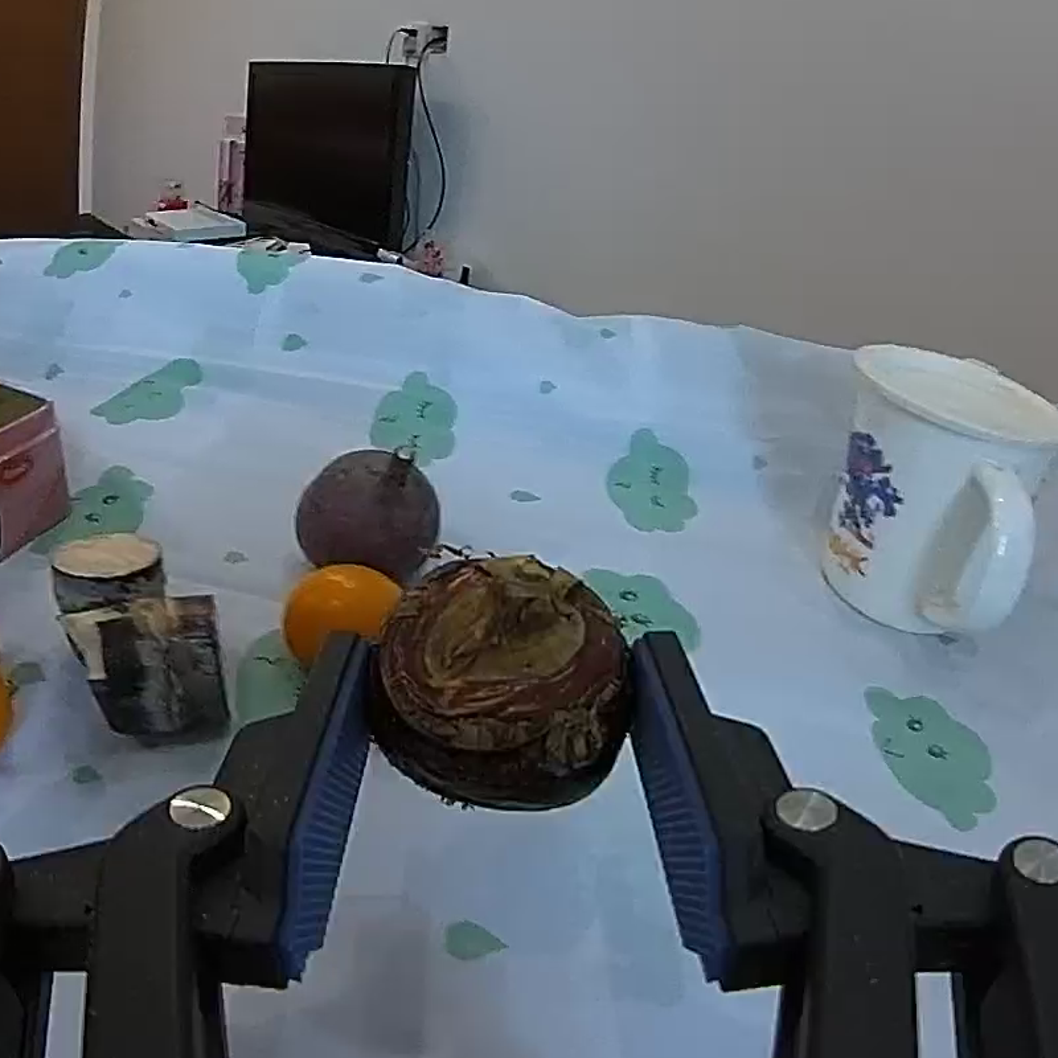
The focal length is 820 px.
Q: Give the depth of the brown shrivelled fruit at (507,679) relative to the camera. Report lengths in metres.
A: 0.104 metres or so.
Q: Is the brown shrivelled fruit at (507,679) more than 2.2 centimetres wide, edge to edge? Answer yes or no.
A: yes
